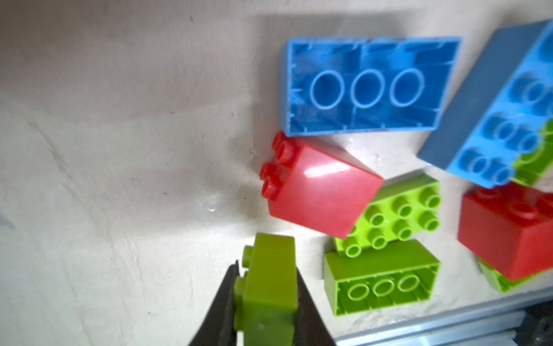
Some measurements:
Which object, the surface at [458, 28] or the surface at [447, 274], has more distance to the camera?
My answer is the surface at [447, 274].
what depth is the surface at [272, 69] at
I'd estimate 8.9 cm.
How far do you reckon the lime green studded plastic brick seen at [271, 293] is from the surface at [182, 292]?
Approximately 9.9 cm.
